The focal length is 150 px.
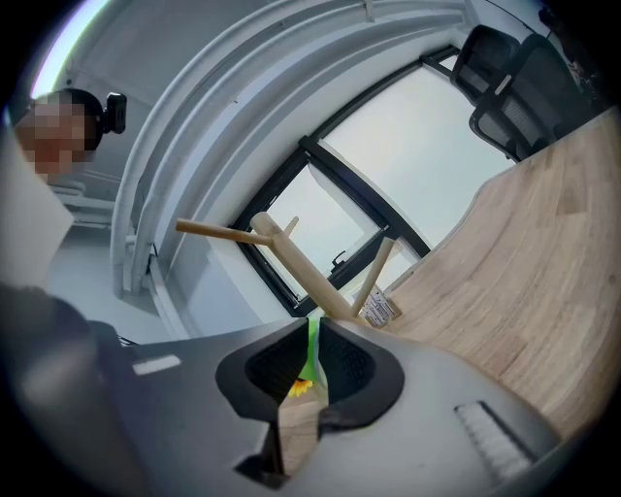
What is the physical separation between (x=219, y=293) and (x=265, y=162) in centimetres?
94.5

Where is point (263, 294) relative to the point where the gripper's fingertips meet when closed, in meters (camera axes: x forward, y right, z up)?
(0.828, -0.320, -0.271)

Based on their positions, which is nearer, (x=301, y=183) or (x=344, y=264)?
(x=344, y=264)

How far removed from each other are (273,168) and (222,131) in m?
0.434

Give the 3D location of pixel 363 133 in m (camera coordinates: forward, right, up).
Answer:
(0.888, 0.379, 0.834)

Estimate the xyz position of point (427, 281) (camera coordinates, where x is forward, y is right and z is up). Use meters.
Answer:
(0.402, 0.380, -0.113)

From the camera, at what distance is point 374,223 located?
0.910 meters

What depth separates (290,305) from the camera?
100.8 cm

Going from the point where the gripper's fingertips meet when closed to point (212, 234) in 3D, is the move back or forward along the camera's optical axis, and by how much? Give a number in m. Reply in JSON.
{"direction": "back", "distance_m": 0.018}

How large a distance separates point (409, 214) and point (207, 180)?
1423 mm

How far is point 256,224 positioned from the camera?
129mm

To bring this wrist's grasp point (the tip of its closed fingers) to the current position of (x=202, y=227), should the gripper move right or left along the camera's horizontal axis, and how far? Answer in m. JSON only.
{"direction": "left", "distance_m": 0.064}

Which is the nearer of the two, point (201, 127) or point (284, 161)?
point (201, 127)

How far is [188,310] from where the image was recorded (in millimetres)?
1034

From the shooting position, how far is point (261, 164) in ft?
2.930

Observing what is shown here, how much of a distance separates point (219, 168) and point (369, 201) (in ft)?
3.401

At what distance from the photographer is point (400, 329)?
1.081 ft

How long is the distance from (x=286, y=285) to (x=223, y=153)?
106.6cm

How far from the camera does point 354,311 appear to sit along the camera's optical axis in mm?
121

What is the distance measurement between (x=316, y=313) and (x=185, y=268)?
1139 mm

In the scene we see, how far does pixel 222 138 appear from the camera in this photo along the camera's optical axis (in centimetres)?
74.0

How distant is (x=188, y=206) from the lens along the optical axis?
0.934m

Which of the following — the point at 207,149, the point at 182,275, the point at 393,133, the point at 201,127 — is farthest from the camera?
the point at 182,275

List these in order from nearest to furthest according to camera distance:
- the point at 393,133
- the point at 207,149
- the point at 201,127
the point at 201,127
the point at 207,149
the point at 393,133

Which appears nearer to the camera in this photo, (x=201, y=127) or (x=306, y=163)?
(x=201, y=127)

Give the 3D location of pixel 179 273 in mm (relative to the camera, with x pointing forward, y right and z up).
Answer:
(1060, -1219, -245)

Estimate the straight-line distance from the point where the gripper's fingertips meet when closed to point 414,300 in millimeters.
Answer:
438
